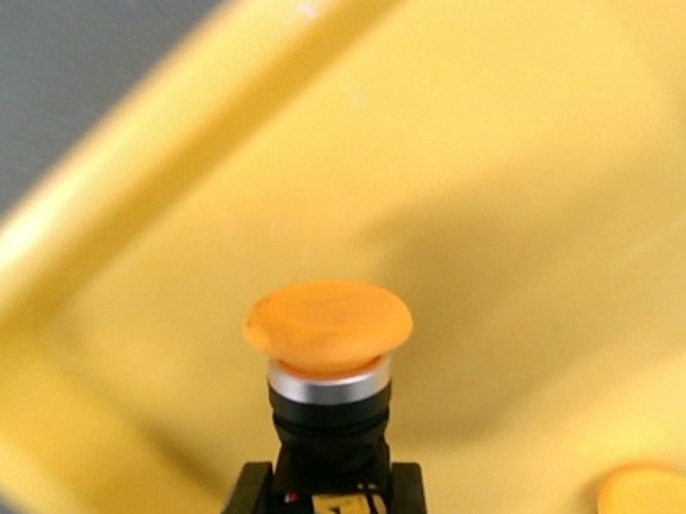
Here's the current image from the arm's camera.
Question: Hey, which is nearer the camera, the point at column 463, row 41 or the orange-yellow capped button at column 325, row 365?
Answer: orange-yellow capped button at column 325, row 365

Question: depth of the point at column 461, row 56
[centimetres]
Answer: 17.1

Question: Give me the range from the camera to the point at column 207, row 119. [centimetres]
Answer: 15.8

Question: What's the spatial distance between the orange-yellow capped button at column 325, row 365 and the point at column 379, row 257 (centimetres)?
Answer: 6.2

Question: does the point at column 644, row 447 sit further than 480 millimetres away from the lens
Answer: No

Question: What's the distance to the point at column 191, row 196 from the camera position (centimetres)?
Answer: 18.3

